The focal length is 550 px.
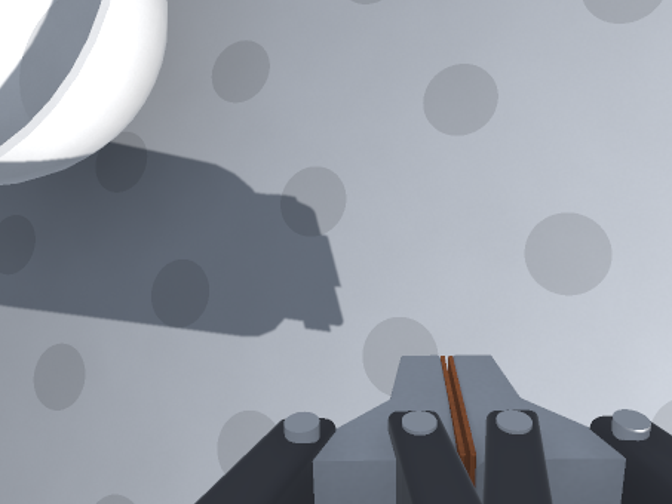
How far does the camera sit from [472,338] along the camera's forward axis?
0.484ft

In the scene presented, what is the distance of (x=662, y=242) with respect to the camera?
0.132m

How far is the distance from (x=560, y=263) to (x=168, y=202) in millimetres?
126

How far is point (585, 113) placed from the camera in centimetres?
14.2

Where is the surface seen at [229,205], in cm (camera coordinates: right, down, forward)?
(-3.4, -1.5, 18.1)

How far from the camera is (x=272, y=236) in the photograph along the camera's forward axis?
0.571 ft

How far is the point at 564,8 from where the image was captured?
0.147 m

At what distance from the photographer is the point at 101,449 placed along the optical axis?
0.189 m

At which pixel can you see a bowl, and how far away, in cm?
(28,21), 21.5 cm

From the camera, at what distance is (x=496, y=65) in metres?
0.153

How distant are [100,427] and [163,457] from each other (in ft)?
0.085

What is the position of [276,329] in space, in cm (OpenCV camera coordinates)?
(-1.7, 2.3, 17.0)

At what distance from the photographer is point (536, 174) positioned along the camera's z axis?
146mm
